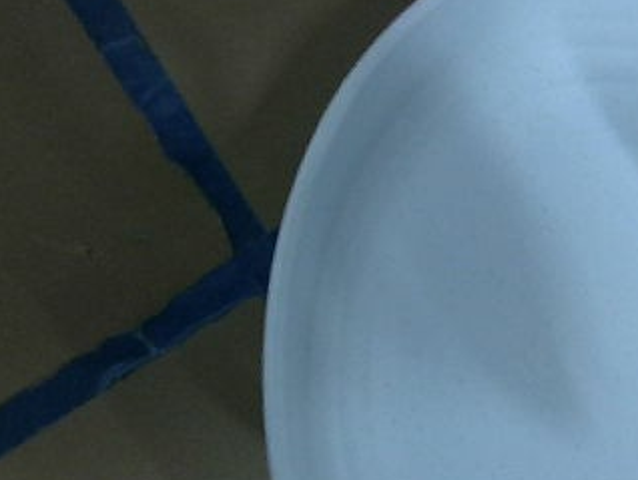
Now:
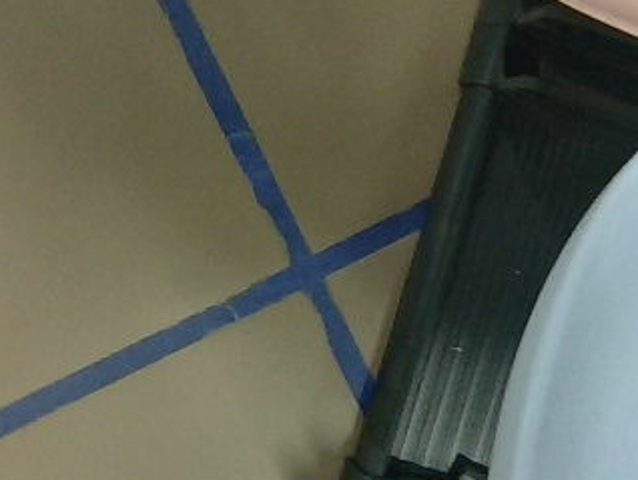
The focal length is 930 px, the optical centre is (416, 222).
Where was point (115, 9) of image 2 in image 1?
out of view
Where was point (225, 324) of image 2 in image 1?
[136, 363]
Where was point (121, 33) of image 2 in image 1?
out of view
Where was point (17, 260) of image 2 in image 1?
out of view
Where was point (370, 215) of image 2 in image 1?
hidden
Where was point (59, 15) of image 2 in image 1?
out of view
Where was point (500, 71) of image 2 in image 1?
out of view
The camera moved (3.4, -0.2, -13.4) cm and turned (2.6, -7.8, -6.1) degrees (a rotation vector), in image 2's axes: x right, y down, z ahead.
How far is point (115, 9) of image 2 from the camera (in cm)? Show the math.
In image 1: out of view, so can't triangulate
Estimated depth ≈ 33.5 cm
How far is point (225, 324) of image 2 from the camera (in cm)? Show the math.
In image 1: (136, 363)
Lens distortion: small
Without the rotation = (136, 363) rotated by (-2.6, 7.8, 6.1) degrees = (253, 378)
Disparity in y = 378 - 324 = 54 px
Pixels from centre = 378 - 222 = 156 px
Depth = (focal length · move down - pixels from centre · move ahead) / disparity = (930 · (-0.2) - 156 · (-13.4)) / 54 = (-186 - (-2090.4)) / 54 = 1904.4 / 54 = 35.3 cm
